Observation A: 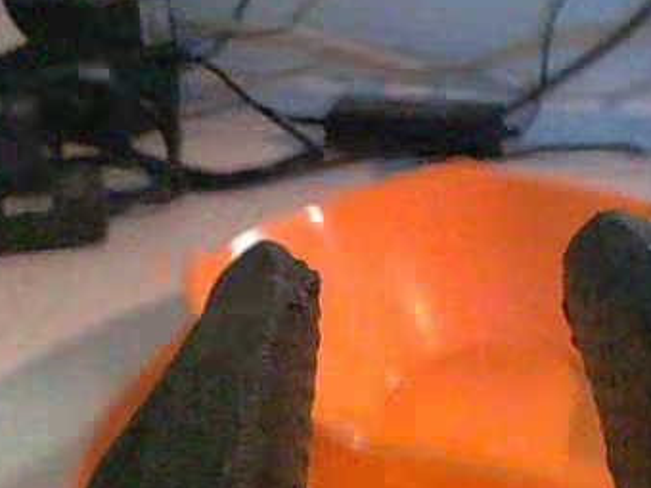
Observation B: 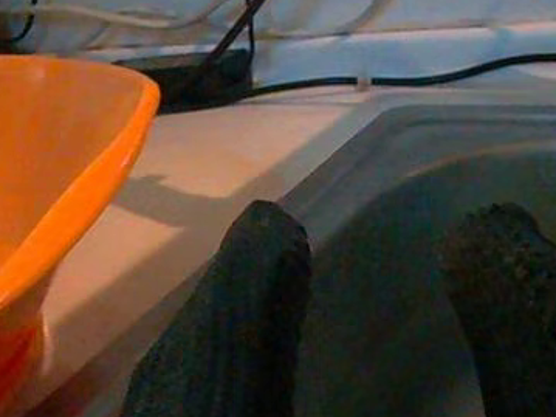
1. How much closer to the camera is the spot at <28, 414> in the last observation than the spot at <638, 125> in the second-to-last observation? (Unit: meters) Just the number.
0.368
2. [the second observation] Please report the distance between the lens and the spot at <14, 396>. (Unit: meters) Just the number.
0.193
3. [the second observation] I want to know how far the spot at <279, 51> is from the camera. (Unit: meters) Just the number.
0.479
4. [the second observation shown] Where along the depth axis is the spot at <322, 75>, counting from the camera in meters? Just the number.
0.466
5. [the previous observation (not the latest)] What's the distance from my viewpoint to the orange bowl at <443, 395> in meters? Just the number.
0.275
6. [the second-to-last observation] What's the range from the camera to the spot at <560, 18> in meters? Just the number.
0.538
